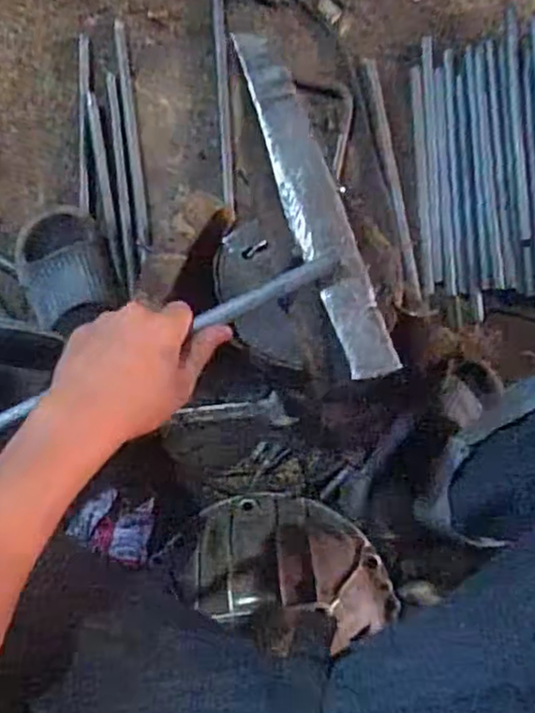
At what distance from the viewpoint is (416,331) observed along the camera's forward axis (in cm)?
82.3

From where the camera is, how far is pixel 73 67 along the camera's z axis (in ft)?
2.83

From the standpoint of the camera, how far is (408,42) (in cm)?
87.8

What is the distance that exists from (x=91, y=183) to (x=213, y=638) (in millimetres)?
568

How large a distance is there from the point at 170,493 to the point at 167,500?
1.0 centimetres

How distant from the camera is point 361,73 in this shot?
34.54 inches

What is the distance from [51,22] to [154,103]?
0.18 metres

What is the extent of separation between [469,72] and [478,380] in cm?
42.3

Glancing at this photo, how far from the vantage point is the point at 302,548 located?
72.4 centimetres

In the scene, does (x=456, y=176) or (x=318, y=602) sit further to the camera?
(x=456, y=176)

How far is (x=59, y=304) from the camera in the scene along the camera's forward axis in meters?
0.78

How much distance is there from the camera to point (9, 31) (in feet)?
2.83

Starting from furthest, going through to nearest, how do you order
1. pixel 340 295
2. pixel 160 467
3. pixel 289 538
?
pixel 160 467
pixel 289 538
pixel 340 295

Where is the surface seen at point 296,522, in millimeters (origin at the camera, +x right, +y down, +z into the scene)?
(34, 194, 755)

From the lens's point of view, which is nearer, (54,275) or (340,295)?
(340,295)

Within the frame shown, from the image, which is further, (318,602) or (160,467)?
(160,467)

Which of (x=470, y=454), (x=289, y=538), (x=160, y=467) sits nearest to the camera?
(x=470, y=454)

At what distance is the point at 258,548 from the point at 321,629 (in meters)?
0.12

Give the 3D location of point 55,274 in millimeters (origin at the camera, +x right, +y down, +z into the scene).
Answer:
(-257, -99, 781)

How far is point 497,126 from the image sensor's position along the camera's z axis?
0.87 meters

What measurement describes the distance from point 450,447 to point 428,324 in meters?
0.22

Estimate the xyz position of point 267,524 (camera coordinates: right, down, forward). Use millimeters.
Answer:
(0, 196, 753)

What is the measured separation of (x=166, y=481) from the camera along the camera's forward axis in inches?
32.94
